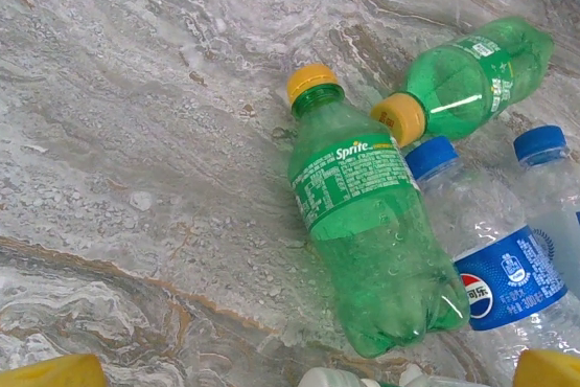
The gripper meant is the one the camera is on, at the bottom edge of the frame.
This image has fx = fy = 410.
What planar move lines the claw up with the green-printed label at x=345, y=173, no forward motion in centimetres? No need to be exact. Right by 2 centimeters, up by 1 centimeter
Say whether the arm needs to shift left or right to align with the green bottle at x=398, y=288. Right
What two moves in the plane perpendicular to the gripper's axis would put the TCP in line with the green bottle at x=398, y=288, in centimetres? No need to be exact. Right by 4 centimeters, down by 3 centimeters
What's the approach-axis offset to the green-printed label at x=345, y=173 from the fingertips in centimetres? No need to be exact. 12 centimeters
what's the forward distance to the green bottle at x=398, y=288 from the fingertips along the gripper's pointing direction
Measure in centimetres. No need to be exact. 8 centimeters
